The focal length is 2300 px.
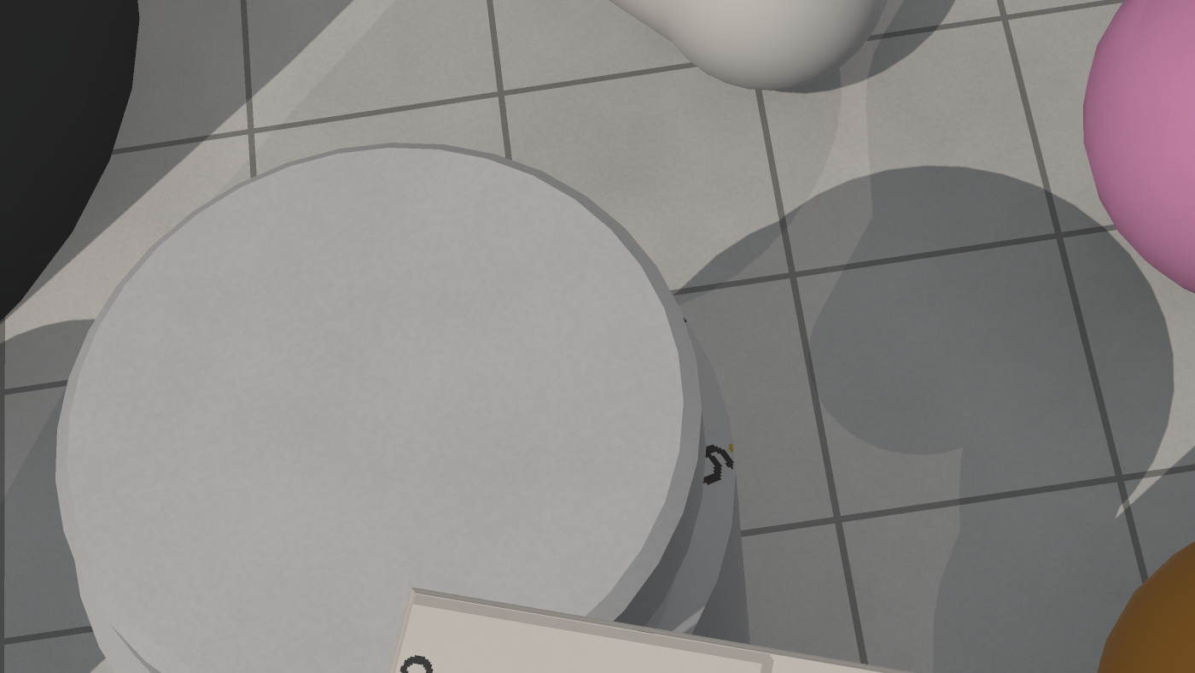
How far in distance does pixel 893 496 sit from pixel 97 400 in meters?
0.17

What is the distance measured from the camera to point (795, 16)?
41.0 cm

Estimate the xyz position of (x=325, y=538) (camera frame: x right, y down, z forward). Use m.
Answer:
(-0.031, 0.023, 0.261)

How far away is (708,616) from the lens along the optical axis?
279 mm

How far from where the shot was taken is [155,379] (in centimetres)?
27.2

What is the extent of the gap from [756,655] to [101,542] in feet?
0.31

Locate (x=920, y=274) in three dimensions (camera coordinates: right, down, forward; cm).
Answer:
(5.9, -1.1, 42.2)

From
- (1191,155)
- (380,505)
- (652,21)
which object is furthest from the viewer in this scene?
(652,21)

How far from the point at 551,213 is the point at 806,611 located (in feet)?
0.45

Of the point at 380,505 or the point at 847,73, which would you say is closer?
the point at 380,505

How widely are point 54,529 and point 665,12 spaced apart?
0.14 metres

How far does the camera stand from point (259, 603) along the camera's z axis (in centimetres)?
25.8

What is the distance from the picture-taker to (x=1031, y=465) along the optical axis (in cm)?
40.3

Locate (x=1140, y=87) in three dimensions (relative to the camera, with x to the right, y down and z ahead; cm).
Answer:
(8.9, -4.1, 37.5)

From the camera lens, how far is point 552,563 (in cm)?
25.7

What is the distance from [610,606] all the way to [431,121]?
0.683 feet

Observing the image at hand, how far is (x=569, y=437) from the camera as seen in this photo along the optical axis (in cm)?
26.4

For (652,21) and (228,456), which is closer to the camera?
(228,456)

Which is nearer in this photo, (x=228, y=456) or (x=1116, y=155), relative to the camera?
(x=228, y=456)

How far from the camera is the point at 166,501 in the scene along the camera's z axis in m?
0.27

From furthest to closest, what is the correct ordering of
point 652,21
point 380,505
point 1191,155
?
point 652,21
point 1191,155
point 380,505

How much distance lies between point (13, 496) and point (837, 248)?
0.518 ft

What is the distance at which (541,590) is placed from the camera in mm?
256
